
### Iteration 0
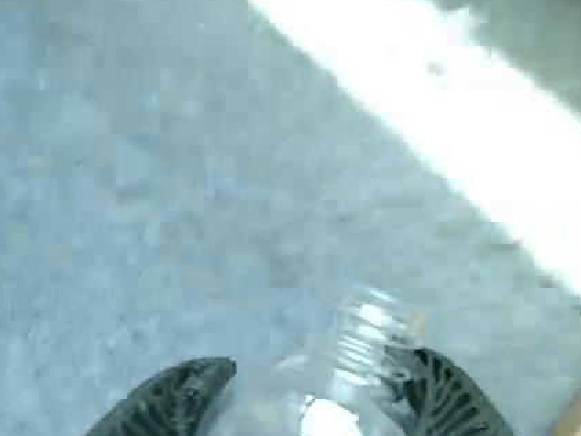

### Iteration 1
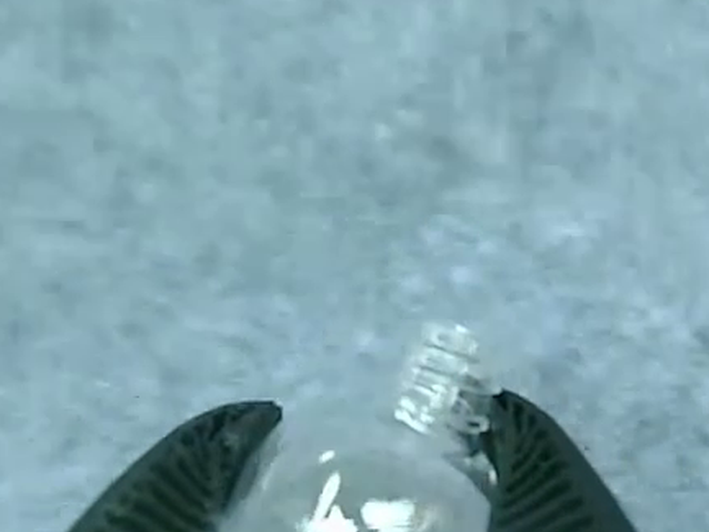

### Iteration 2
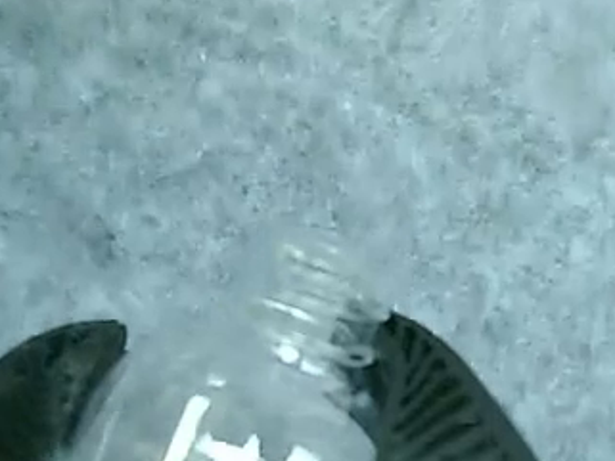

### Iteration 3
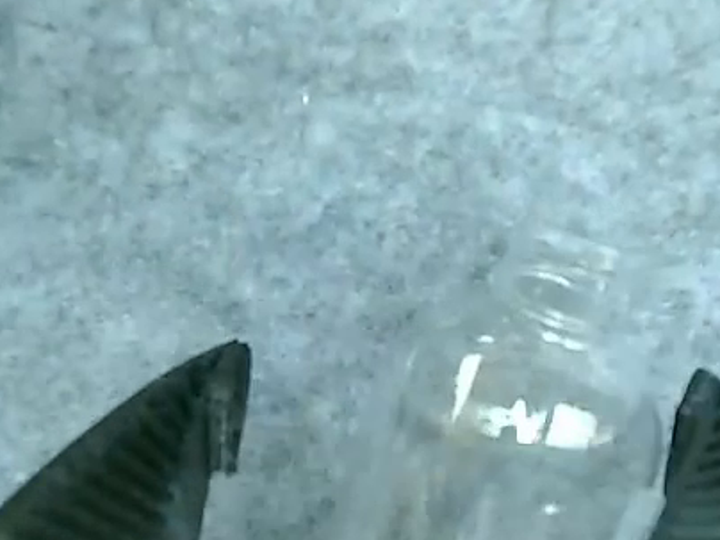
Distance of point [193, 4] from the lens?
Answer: 0.113 metres
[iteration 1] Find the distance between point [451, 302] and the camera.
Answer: 0.138 metres
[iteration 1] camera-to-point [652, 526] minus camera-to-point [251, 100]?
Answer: 0.028 metres
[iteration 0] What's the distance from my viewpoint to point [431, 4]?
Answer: 0.301 metres
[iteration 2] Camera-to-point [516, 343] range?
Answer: 0.181 metres
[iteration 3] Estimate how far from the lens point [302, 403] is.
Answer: 0.142 metres
